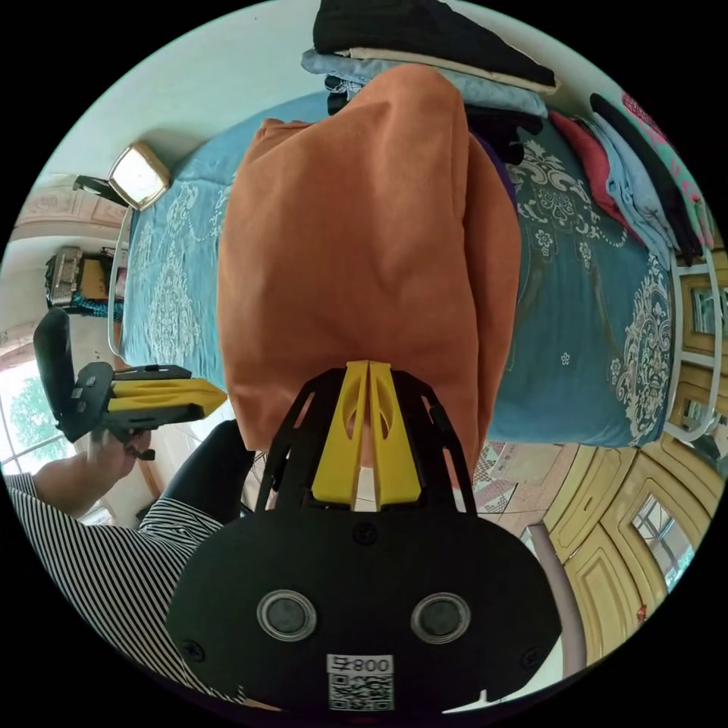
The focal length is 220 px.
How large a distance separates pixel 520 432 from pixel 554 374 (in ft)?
0.605

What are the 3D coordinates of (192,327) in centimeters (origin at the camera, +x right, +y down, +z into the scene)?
(-78.3, -19.5, 75.8)

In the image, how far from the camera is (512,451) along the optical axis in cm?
123.8

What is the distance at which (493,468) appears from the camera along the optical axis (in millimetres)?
1312

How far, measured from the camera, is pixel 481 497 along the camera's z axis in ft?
4.668

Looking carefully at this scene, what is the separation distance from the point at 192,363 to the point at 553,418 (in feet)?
4.499

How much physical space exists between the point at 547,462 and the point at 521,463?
0.243 m

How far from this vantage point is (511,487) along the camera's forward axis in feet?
4.440

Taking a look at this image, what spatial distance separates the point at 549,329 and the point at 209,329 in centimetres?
115.5

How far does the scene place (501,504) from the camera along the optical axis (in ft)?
4.605

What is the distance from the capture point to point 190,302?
744 millimetres

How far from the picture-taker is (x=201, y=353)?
2.485 feet

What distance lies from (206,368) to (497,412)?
3.482 ft

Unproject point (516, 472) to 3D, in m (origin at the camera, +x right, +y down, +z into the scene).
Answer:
(1.116, 0.756, 1.270)

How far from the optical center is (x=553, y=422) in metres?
0.461

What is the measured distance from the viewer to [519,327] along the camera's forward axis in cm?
45.1

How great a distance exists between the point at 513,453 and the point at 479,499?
1.692ft

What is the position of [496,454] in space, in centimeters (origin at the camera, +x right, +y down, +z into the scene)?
(90.6, 58.6, 127.8)
